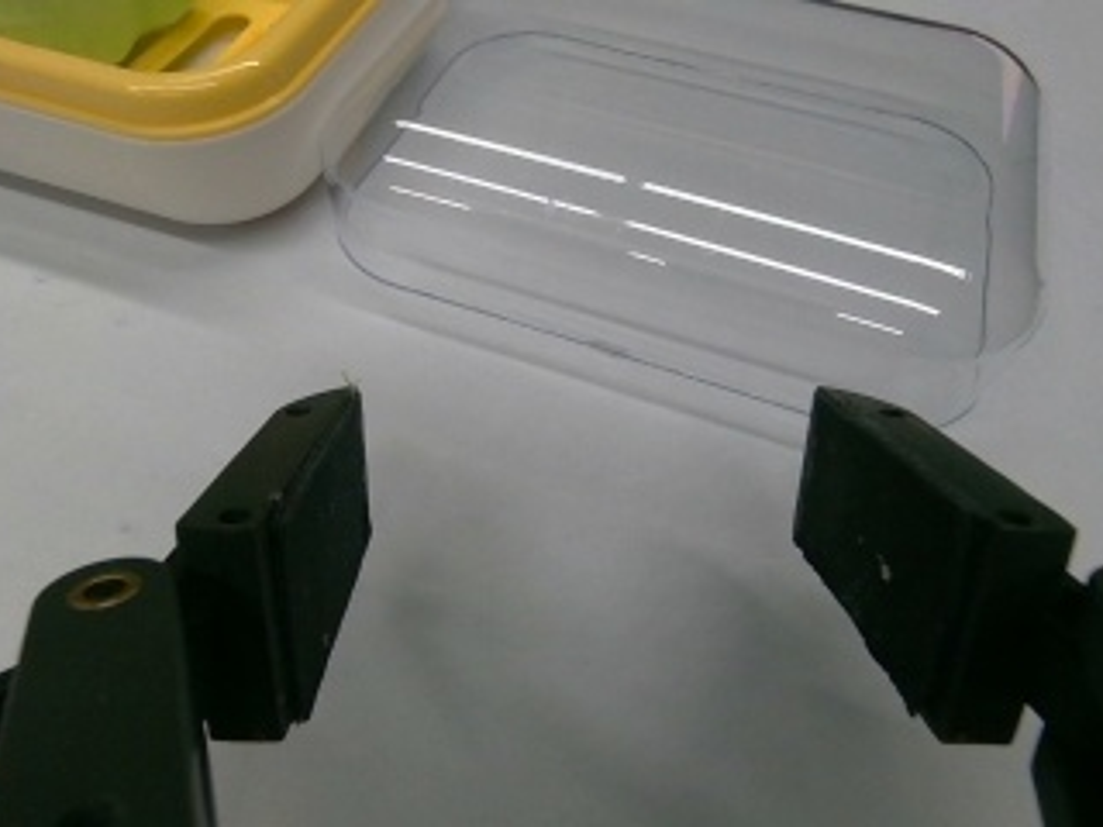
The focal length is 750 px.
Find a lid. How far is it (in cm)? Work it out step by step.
Position in the image: (722, 205)
Opposite edges: (338, 206), (1031, 220)
Size in the image = √((1031 − 338)² + (220 − 206)²) = 693 px
Actual size ≈ 14.7 cm
Distance from the camera = focal length × actual size / size in the image = 750 × 14.7 / 693 = 15.9 cm
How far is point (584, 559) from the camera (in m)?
0.12
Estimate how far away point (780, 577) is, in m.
0.12
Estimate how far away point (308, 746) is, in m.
0.10
